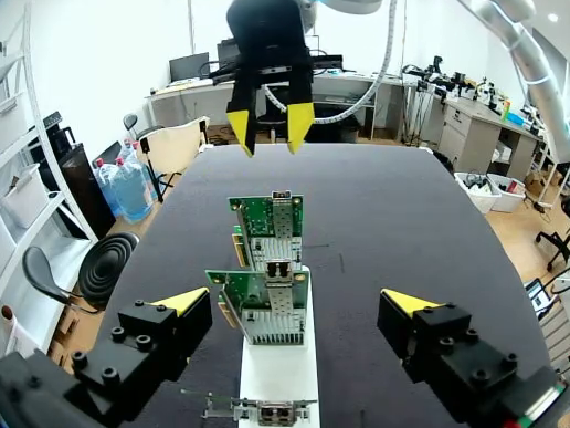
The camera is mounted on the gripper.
**Checking: how far is the spot at pixel (164, 294) from the spot at pixel (445, 208)? Measure in cm.**
About 52.6 cm.

**What depth would a depth sensor at the camera report for the spot at pixel (103, 142)? Measure in cm.**
The spot at pixel (103, 142) sits about 167.3 cm away.

**Depth reading at the spot at pixel (481, 280)? Measure in cm.**
I'd estimate 25.9 cm.

**From where the camera is, is the spot at pixel (445, 208) the more distant one compared to the spot at pixel (432, 108)? (Y/N)**
N

**For this image, is the camera closer to the spot at pixel (345, 25) or not, when compared with the spot at pixel (313, 346)? (Y/N)**
N

**Using depth, how far is the spot at pixel (313, 346) from the spot at pixel (103, 142)? Measure in cm.**
It comes to 246.2 cm.

**distance from camera to the spot at pixel (164, 294)? Measure in cm.**
Estimated at 28.3 cm.

